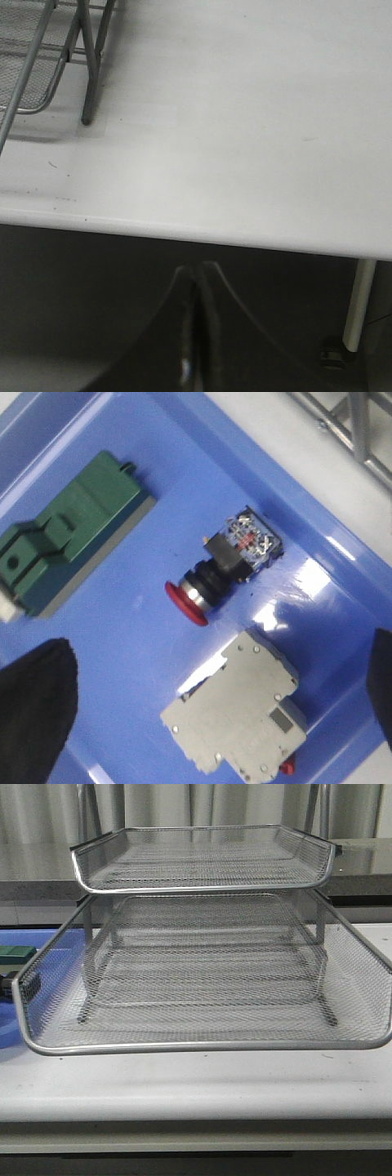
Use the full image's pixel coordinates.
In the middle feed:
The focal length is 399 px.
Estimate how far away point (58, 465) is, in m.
0.316
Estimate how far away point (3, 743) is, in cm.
6.7
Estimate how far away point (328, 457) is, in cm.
27.5
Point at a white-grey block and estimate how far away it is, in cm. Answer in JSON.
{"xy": [235, 714], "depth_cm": 23.4}
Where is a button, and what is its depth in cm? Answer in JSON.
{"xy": [222, 567], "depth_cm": 25.2}
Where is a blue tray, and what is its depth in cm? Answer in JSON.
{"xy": [346, 596], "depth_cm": 26.1}
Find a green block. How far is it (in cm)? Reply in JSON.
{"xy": [66, 542], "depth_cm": 27.3}
